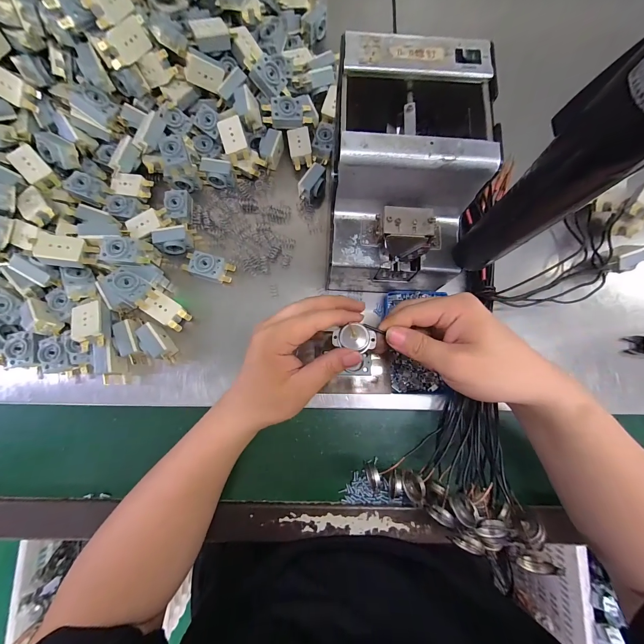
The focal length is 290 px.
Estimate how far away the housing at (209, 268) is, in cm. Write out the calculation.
Endpoints: (181, 265), (231, 280)
Real size ≈ 6.0 cm
Apparent size = √((231 - 181)² + (280 - 265)²) = 52 px
Depth = focal length × real size / apparent size = 290 × 6.0 / 52 = 33.5 cm
